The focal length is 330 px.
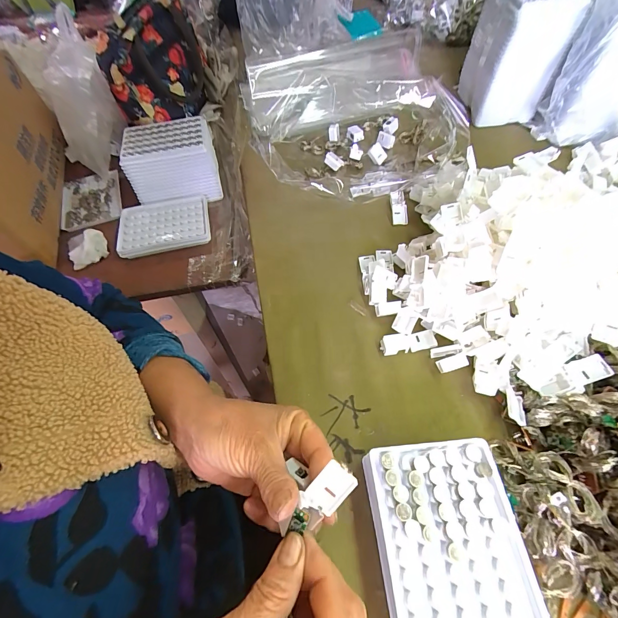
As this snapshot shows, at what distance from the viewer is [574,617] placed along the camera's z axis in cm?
22.8

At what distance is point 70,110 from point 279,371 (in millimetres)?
554

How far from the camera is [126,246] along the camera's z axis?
1.536 feet

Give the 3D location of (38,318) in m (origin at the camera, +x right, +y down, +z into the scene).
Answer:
(-0.174, 0.006, 0.211)

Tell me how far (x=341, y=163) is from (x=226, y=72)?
378 millimetres

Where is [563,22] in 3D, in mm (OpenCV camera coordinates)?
(340, -383, 436)

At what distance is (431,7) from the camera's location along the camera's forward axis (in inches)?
26.22

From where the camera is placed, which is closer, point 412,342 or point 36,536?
point 36,536

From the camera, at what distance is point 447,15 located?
2.234 feet

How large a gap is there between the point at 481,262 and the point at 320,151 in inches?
13.15

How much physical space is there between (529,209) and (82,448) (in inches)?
15.82

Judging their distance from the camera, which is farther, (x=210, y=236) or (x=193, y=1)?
(x=193, y=1)

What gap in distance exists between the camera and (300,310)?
0.370 metres

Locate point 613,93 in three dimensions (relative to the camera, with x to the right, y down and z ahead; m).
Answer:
(0.412, -0.292, 0.442)

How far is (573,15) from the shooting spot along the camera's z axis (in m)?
0.429

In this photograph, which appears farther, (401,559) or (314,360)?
(314,360)

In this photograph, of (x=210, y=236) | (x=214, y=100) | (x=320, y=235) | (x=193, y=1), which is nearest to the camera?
(x=320, y=235)

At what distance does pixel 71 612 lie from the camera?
18.4 centimetres

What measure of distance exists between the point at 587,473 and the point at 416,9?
908mm

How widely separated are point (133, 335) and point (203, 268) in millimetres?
170

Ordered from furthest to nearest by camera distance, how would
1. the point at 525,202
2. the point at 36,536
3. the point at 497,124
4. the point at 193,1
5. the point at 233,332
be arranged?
1. the point at 233,332
2. the point at 193,1
3. the point at 497,124
4. the point at 525,202
5. the point at 36,536

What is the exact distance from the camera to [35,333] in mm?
211

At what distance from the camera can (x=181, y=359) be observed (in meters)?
0.304
